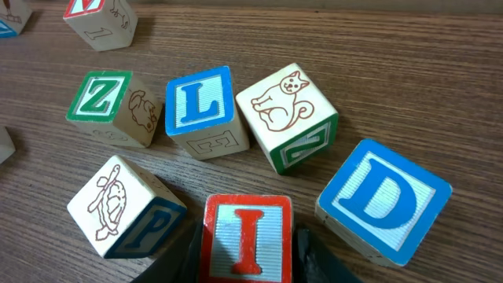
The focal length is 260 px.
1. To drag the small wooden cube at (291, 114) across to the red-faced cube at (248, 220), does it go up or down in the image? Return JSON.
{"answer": "down"}
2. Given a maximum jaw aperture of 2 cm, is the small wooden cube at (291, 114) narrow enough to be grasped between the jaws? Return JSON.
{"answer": false}
